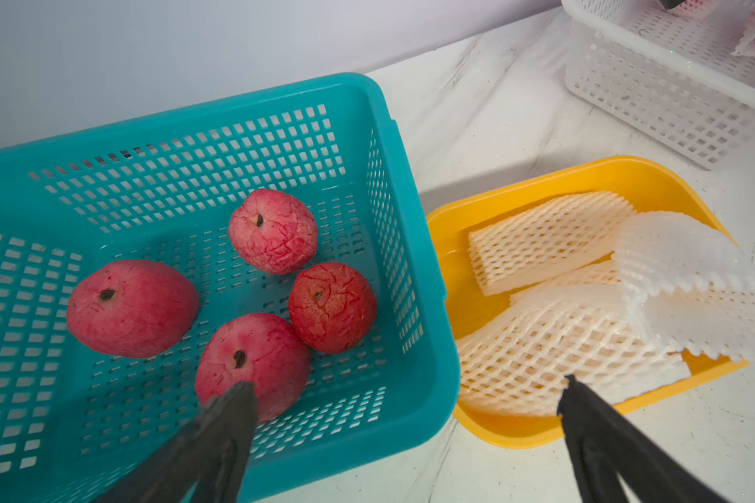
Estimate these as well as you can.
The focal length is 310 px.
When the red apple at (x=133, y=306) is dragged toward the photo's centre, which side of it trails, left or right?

Left

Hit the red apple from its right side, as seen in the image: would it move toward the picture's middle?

No

